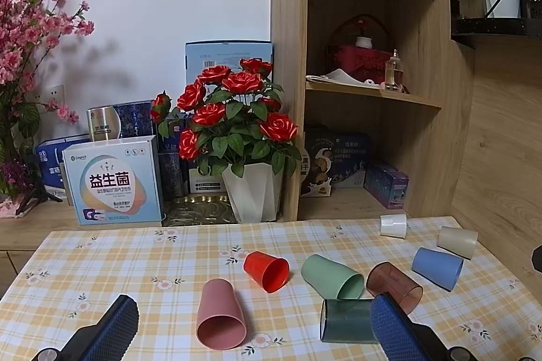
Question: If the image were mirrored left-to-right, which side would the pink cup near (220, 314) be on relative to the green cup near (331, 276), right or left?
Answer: Right

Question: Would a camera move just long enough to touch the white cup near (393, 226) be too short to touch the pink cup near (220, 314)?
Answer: No

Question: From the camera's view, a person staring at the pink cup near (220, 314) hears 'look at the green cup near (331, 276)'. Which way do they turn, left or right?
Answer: Right

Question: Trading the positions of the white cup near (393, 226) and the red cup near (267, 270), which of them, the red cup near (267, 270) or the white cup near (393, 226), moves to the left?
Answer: The white cup

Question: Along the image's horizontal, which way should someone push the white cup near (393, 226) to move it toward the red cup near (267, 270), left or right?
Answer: Left

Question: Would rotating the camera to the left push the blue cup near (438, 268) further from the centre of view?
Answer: Yes

